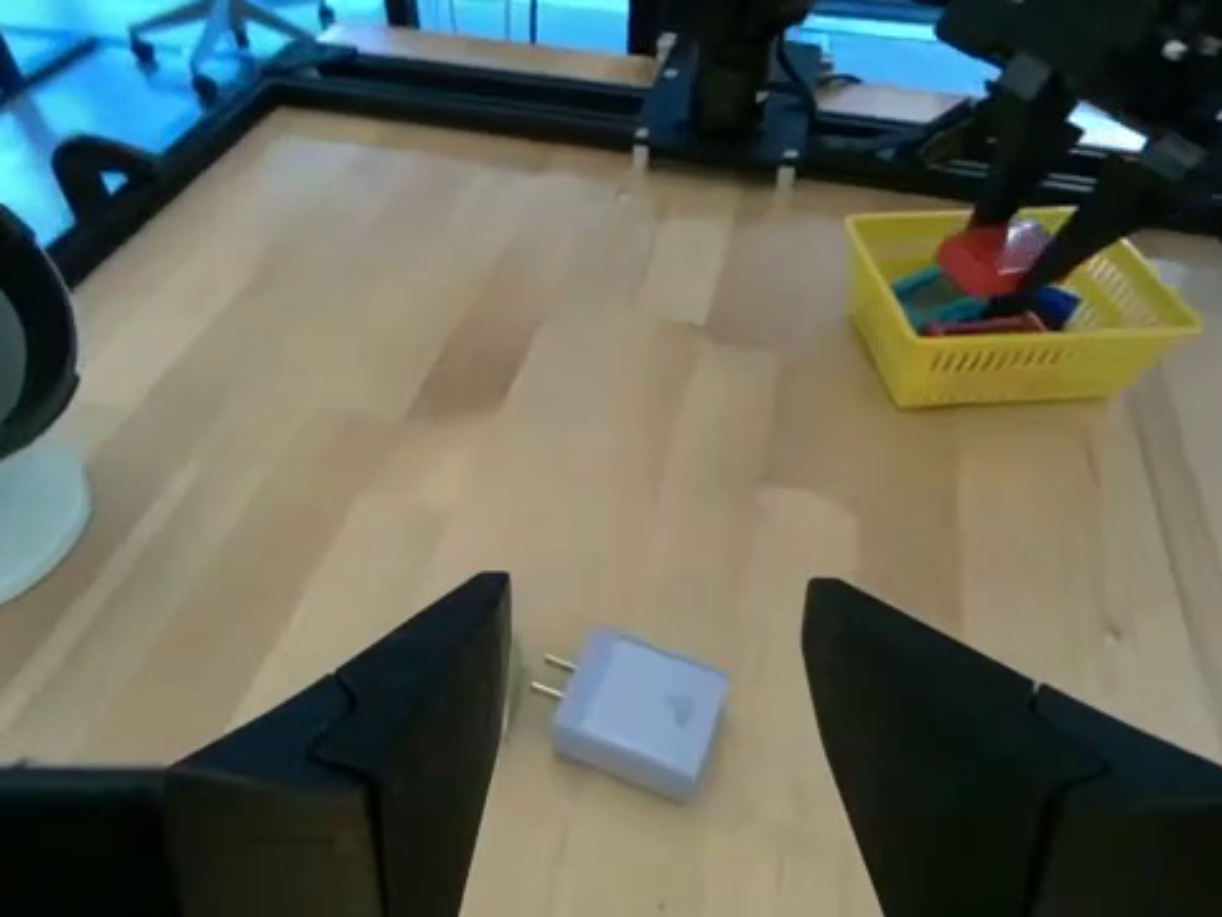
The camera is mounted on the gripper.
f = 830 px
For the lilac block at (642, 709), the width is 5.7 centimeters.
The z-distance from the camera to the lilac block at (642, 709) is 29.9 centimeters.
